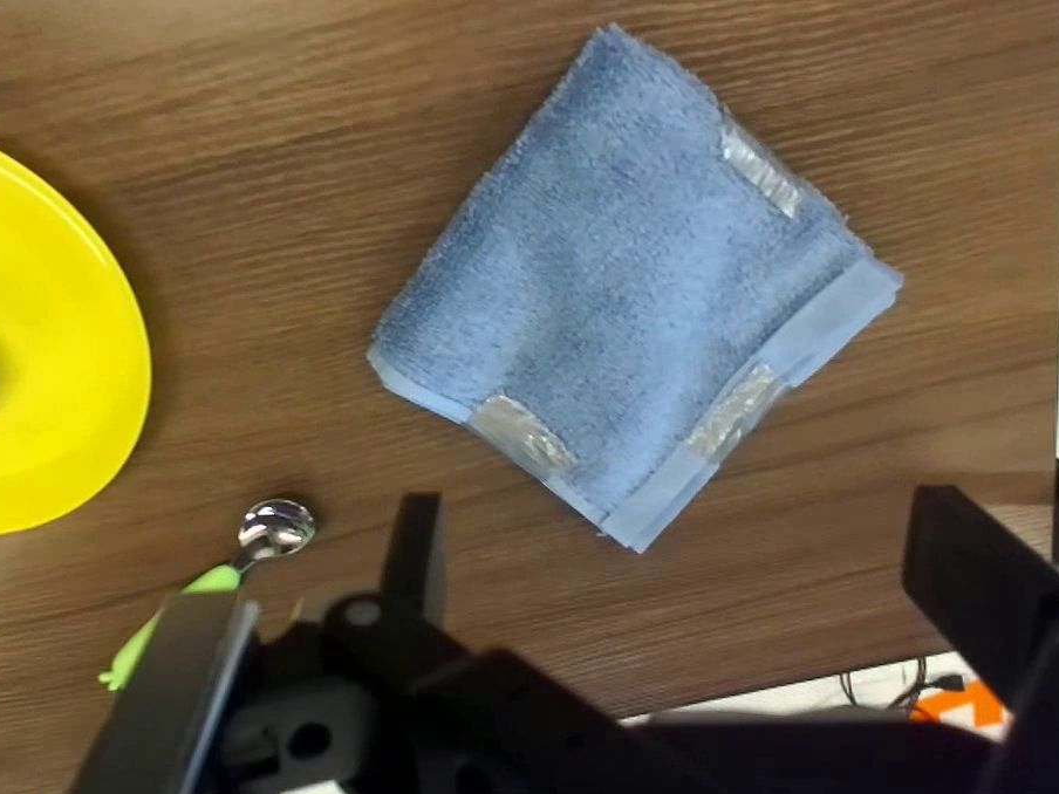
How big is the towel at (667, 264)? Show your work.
Actual size ≈ 17.0 cm
Edge pixels: (515, 460), (760, 145)
Size in the image = √((760 − 515)² + (460 − 145)²) = 399 px
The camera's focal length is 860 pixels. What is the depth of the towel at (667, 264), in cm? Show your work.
Depth = focal length × actual size / size in the image = 860 × 17.0 / 399 = 36.6 cm
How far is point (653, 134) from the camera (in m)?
0.326
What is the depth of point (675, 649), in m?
0.482
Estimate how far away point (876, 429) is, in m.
0.423
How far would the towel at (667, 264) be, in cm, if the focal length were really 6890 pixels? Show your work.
Depth = focal length × actual size / size in the image = 6890 × 17.0 / 399 = 293.6 cm
